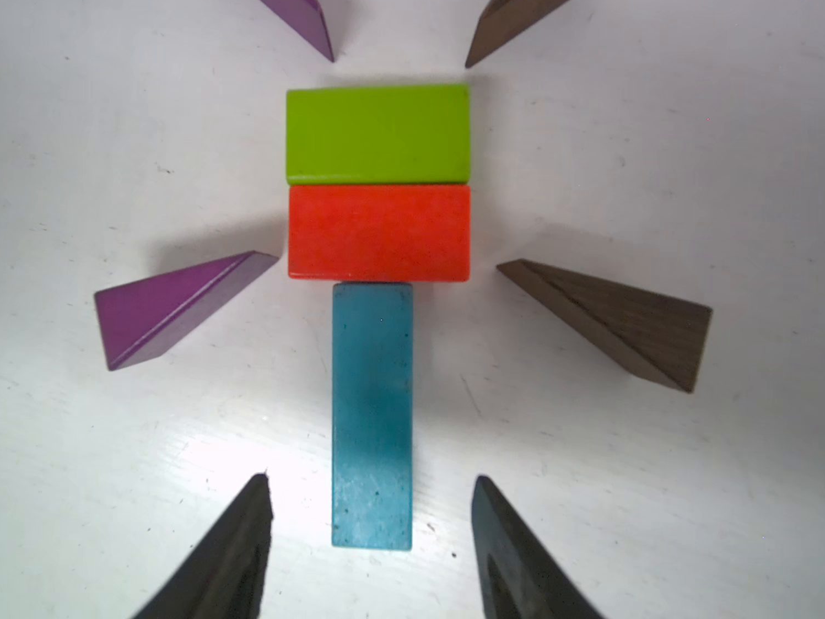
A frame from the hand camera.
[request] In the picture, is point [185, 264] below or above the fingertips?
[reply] above
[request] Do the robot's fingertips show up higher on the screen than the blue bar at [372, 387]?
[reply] no
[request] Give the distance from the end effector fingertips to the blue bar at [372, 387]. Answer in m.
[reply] 0.043
